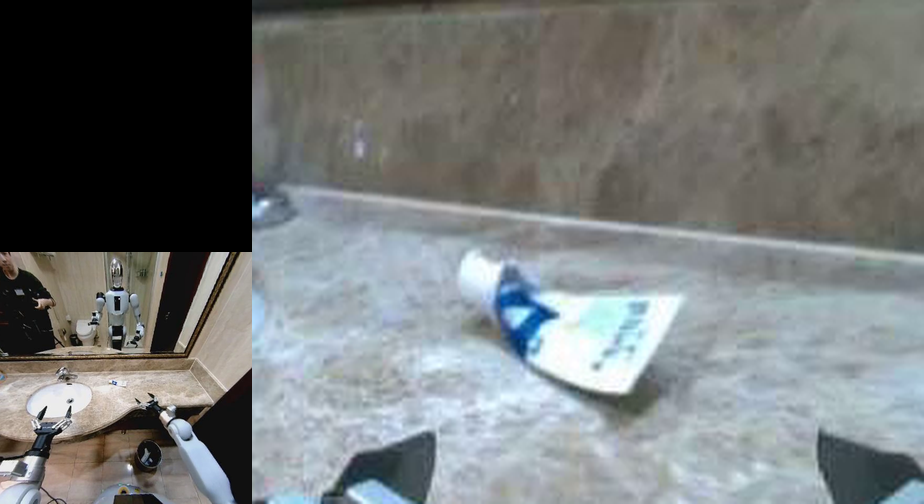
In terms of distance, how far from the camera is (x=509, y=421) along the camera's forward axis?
39.5 cm

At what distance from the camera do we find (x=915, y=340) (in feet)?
1.371

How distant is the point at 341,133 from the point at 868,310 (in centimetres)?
48.8

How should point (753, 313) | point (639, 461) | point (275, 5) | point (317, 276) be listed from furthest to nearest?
point (275, 5) > point (317, 276) > point (753, 313) > point (639, 461)

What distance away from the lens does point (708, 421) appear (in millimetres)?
377

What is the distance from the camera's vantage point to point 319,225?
68.4 centimetres

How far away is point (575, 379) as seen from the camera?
41.1 cm

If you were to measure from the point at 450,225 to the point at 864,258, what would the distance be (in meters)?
0.317

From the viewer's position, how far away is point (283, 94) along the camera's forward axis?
29.95 inches

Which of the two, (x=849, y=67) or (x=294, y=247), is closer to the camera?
(x=849, y=67)

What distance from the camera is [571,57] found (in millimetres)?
590

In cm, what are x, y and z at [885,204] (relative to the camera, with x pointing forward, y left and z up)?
(49.8, -18.5, 2.2)

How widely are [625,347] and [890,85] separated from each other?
0.700 ft

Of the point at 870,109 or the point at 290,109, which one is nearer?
the point at 870,109

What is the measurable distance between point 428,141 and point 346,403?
28.5cm

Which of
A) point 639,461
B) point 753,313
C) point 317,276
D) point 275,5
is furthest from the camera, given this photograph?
point 275,5

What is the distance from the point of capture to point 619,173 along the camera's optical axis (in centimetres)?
59.1

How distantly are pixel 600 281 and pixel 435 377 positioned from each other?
0.419ft

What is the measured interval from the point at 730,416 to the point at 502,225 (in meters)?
0.294

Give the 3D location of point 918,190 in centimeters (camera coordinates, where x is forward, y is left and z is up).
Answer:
(48.6, -20.0, 2.8)

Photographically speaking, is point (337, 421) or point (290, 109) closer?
point (337, 421)

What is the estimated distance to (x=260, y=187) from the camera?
2.352 feet

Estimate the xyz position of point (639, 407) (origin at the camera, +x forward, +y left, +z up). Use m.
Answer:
(0.394, -0.025, -0.056)
